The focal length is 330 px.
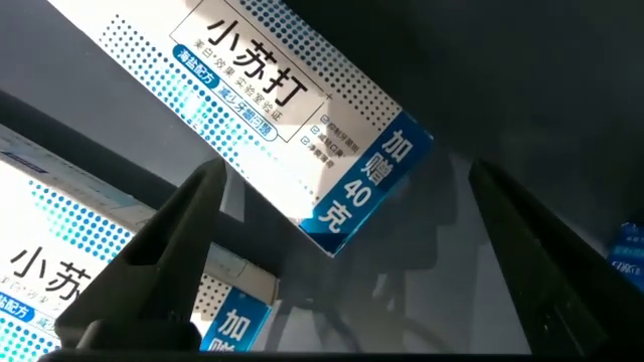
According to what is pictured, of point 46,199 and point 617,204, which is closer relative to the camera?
point 46,199

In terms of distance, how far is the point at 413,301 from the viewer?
15.6 centimetres

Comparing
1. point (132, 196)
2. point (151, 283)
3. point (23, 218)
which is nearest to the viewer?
point (151, 283)

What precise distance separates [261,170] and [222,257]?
4.3 cm

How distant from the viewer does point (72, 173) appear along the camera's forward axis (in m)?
0.130

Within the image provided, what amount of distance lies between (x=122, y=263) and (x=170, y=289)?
13 mm

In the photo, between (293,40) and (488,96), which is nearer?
(293,40)

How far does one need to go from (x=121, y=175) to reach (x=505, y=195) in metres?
0.154

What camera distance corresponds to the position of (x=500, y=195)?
9.9cm

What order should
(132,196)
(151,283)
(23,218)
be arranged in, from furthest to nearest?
(132,196) > (23,218) > (151,283)

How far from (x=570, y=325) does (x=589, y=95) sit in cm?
16.2

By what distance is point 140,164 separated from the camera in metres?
0.151

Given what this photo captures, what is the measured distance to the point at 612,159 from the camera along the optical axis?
0.174m

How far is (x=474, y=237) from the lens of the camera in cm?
16.2

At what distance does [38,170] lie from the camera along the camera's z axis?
0.380 ft

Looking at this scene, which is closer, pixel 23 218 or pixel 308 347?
pixel 23 218

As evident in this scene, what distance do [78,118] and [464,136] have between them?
0.183 metres

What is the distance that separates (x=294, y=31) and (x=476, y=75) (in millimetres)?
108

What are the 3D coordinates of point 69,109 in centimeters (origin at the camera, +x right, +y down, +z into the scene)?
(-11.0, -3.3, 15.1)

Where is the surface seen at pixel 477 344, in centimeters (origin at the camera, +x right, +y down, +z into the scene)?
(8.0, 7.8, 15.8)

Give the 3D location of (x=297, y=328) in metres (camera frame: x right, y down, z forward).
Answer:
(-0.007, 0.066, 0.149)

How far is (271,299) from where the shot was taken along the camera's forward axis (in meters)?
0.120

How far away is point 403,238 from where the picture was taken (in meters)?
0.157
